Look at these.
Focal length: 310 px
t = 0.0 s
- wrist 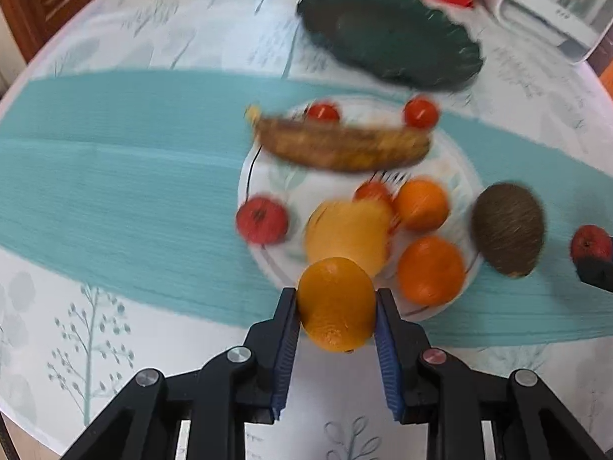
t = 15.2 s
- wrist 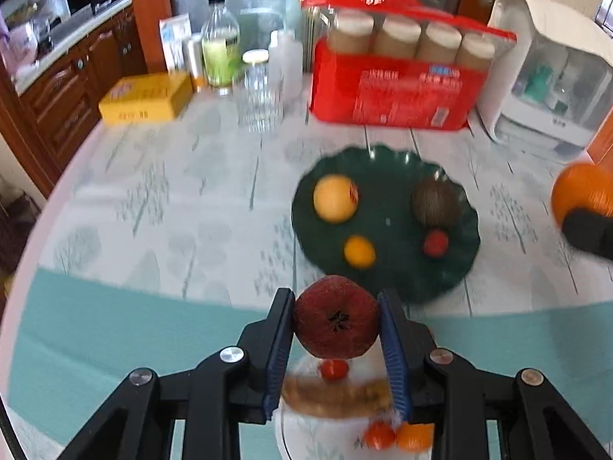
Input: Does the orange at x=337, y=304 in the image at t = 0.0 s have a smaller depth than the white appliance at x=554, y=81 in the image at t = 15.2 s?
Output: Yes.
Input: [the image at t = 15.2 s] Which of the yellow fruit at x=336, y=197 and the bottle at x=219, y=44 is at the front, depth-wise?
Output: yellow fruit
